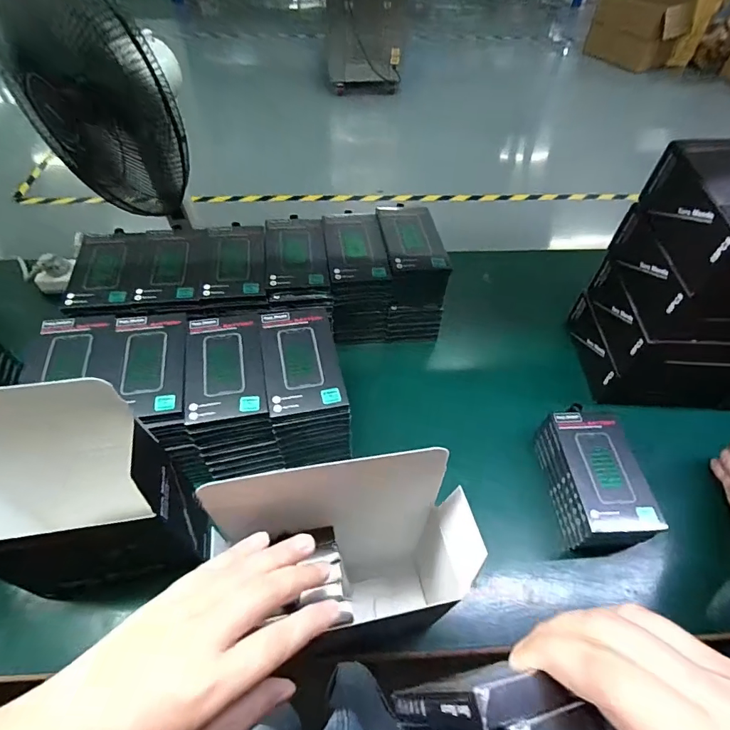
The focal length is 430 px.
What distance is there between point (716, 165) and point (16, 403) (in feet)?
2.318

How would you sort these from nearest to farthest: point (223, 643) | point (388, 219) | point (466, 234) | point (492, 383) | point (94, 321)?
point (223, 643), point (94, 321), point (388, 219), point (492, 383), point (466, 234)

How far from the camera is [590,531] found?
0.424 m

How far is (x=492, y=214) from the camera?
2.148 meters

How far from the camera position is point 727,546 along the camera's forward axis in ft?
1.521

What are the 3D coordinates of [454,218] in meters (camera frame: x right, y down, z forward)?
(0.453, -0.742, 2.191)

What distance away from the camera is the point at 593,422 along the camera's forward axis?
19.13 inches

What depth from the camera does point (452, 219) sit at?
2.194 meters

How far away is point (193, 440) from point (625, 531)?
43.3 centimetres

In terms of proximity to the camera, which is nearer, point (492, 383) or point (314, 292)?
point (314, 292)

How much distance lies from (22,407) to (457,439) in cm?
57.6

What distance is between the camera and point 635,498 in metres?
0.439

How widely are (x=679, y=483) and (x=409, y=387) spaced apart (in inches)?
14.88

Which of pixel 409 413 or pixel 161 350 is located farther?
pixel 409 413

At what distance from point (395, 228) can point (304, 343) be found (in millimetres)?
228

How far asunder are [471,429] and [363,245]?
347mm

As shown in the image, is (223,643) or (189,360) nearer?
(223,643)

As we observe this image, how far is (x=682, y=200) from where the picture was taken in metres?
0.424

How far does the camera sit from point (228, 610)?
21.8 cm

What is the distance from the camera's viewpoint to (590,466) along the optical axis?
45.8cm

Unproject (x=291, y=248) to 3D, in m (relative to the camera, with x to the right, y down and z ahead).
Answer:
(-0.095, -0.150, 0.557)

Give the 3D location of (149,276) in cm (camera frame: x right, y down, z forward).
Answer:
(-26.5, -10.9, 53.0)

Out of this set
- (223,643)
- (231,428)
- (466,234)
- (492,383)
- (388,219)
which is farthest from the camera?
(466,234)
